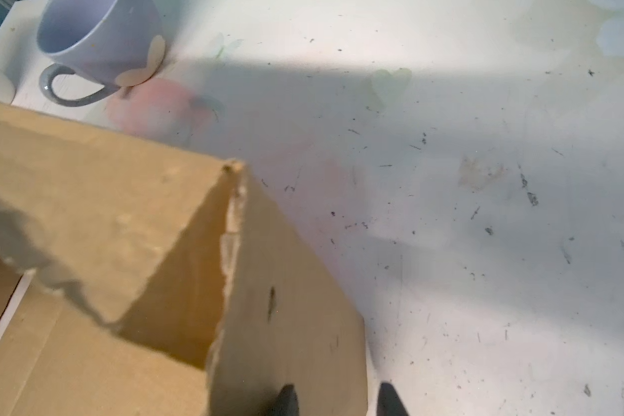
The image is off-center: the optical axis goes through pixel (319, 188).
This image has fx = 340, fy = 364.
Tell me the x, y and z of the lilac speckled cup as seen from the camera, in m, with x forward, y right, z up.
(0.312, -0.215, 0.154)
